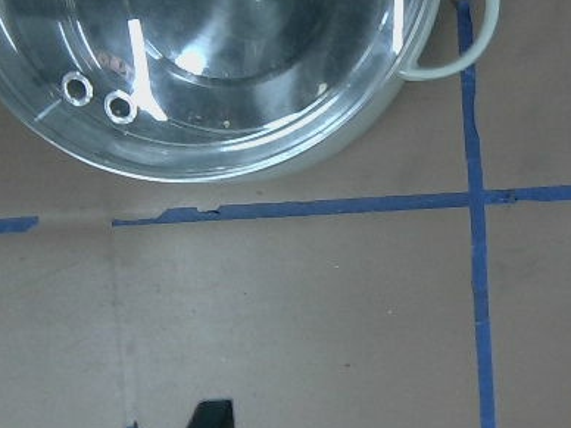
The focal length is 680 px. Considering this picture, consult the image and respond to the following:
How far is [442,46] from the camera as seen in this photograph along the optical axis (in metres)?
0.44

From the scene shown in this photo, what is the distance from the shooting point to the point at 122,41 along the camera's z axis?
401 millimetres

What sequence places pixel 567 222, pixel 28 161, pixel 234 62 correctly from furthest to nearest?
pixel 28 161 > pixel 567 222 > pixel 234 62

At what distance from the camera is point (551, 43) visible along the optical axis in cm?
43.0

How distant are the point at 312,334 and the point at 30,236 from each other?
0.684ft

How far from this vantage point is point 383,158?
1.492 ft

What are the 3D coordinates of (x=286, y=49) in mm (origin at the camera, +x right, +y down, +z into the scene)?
(0, -101, 412)

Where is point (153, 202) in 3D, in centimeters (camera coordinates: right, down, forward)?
(-9.0, -0.9, 48.2)

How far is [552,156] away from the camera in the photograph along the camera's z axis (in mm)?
438

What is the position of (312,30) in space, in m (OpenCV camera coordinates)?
(0.016, -0.112, 0.410)

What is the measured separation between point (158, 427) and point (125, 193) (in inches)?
6.52

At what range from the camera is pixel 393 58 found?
32.2 cm

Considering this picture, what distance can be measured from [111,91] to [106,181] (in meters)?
0.13

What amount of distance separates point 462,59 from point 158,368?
1.001ft

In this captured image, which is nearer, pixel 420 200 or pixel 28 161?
pixel 420 200

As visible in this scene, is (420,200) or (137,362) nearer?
(420,200)

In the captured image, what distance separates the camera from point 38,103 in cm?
34.7

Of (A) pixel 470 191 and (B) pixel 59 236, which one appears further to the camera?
(B) pixel 59 236

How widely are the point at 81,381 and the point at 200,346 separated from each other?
0.09 meters

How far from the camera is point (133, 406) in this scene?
50.0 centimetres

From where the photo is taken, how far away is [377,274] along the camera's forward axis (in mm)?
464

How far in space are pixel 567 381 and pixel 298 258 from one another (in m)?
0.20

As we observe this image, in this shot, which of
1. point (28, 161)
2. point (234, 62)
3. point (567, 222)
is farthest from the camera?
point (28, 161)
